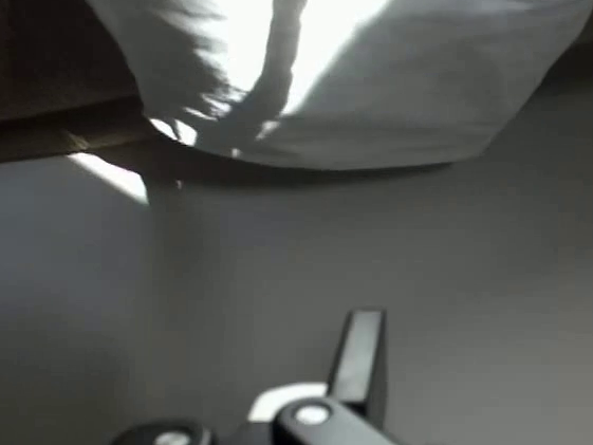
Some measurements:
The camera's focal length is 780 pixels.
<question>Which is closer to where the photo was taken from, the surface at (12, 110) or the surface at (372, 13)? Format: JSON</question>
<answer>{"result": "surface at (372, 13)"}</answer>
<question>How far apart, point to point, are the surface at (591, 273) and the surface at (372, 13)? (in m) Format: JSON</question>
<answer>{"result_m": 0.166}</answer>
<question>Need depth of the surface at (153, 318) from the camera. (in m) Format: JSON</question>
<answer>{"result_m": 0.369}</answer>
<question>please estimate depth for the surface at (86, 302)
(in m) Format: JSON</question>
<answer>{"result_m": 0.378}</answer>
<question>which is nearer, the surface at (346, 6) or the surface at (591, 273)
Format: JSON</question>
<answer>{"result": "surface at (346, 6)"}</answer>
